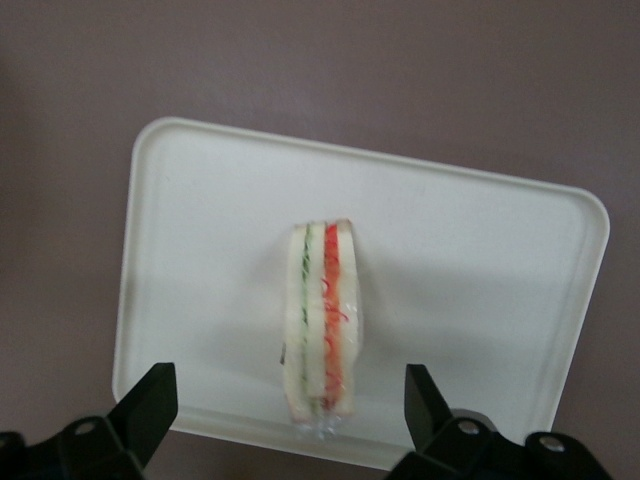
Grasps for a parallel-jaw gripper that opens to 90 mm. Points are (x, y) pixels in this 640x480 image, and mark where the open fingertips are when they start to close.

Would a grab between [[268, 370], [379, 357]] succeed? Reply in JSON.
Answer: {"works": true}

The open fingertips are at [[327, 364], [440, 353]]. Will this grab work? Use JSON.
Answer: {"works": false, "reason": "finger_hits_object"}

